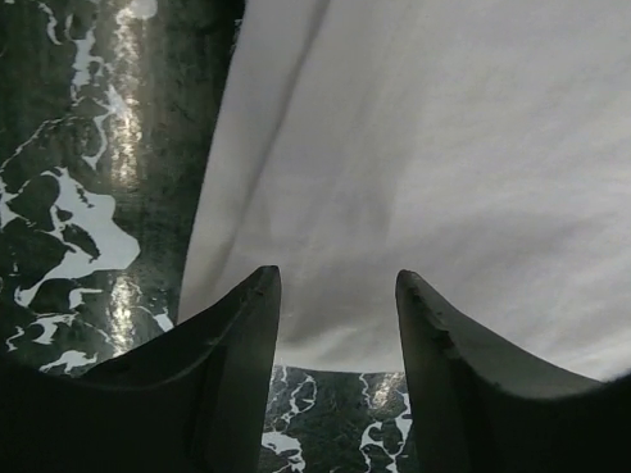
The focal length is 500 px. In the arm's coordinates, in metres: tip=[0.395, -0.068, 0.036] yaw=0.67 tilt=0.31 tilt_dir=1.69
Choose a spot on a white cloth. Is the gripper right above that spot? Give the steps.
White cloth: pixel (512, 121)
Going straight down, the gripper lands at: (327, 238)
Error right in the image ≈ 0.056 m
Error up in the image ≈ 0.040 m
Image right, in the arm's axes = (cos(yaw), sin(yaw)) = (cos(0.67), sin(0.67)) = (0.784, 0.621)
Image up, in the arm's axes = (-sin(yaw), cos(yaw)) = (-0.621, 0.784)
Move = error right × image right + error up × image up = 0.056 × (0.784, 0.621) + 0.040 × (-0.621, 0.784) = (0.019, 0.066) m
New position = tip + move = (0.395, -0.068) + (0.019, 0.066) = (0.414, -0.002) m
Distance to move = √(0.019² + 0.066²) = 0.069 m
Lined up (within 0.02 m)? 0.069 ≥ 0.02, so no
